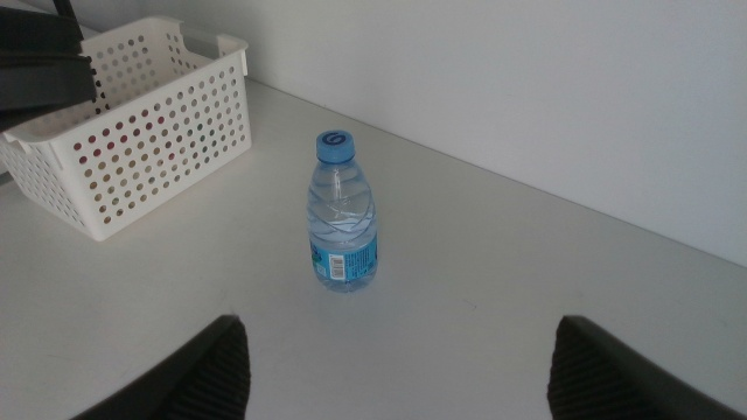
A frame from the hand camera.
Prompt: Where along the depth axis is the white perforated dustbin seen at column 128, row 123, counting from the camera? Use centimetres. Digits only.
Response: 54.2

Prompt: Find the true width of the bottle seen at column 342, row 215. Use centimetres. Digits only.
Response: 6.3

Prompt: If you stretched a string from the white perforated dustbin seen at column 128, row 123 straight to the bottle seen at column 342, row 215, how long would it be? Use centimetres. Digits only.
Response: 25.4

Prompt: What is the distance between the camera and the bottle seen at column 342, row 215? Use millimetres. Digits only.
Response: 460

